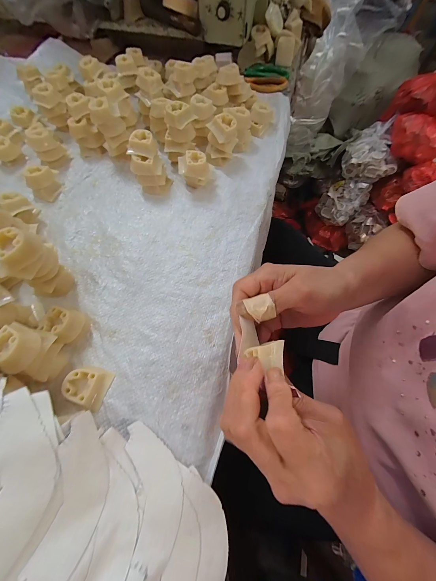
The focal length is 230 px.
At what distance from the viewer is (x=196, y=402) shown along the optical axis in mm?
234

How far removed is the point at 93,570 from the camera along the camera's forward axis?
16.2 cm

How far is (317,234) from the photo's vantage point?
118.6 cm

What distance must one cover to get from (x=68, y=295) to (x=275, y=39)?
28.44 inches

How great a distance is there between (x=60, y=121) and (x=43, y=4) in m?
0.313

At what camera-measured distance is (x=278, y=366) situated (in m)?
0.163

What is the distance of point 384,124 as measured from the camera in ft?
3.144

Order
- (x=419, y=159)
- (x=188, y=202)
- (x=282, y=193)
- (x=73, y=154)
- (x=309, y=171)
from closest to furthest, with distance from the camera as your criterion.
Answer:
(x=188, y=202), (x=73, y=154), (x=419, y=159), (x=309, y=171), (x=282, y=193)

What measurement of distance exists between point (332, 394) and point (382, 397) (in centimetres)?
9.1

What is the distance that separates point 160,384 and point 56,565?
133mm

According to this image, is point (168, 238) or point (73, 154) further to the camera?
point (73, 154)

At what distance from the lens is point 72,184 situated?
0.373m

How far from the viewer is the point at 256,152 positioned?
0.401 metres

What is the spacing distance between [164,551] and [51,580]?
75 millimetres

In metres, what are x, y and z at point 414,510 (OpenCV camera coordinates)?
(0.186, 0.209, 0.214)

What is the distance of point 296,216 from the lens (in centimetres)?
120.7

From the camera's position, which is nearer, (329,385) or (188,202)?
(329,385)

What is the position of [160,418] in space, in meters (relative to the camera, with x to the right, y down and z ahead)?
(-0.058, 0.129, 0.227)

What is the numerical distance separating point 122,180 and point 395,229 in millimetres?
403

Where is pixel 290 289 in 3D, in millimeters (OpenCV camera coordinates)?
(59, -1, 184)

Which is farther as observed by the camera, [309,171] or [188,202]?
[309,171]

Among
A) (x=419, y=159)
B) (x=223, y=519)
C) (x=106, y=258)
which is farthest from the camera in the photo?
(x=419, y=159)

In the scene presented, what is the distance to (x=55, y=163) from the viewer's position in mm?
385
